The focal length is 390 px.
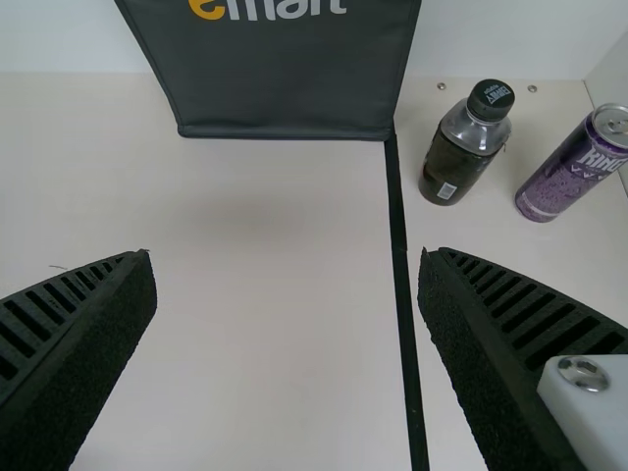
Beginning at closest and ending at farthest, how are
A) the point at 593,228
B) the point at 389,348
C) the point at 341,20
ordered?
the point at 341,20
the point at 389,348
the point at 593,228

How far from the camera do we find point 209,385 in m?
0.403

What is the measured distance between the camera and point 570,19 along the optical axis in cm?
51.7

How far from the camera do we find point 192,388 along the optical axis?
402mm

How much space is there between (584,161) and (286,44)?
0.331 metres

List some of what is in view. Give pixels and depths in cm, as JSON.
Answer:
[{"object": "bottle", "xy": [463, 151], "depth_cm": 39.8}, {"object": "purple can", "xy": [572, 172], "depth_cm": 40.2}]

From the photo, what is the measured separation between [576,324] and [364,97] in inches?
17.72

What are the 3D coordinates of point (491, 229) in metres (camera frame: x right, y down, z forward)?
(0.225, -0.008, 0.489)

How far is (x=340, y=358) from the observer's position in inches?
16.45

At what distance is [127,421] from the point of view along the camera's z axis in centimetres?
38.7

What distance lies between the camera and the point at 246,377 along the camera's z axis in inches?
16.05

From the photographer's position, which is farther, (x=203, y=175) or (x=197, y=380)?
(x=203, y=175)

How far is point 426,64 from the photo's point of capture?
1.916 ft

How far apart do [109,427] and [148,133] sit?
0.372 meters

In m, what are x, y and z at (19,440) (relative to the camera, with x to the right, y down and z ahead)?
(-0.049, 0.034, 0.063)

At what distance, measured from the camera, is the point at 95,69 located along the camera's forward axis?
58.6 centimetres

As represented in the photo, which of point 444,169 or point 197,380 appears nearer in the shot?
point 197,380

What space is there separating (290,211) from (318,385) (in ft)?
0.690
